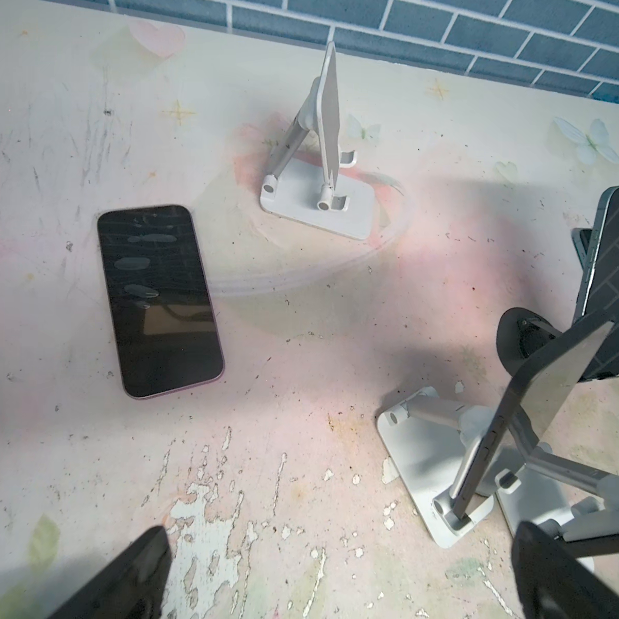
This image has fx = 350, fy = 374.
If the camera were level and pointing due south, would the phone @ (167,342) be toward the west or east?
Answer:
East.
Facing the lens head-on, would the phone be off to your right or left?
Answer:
Right.
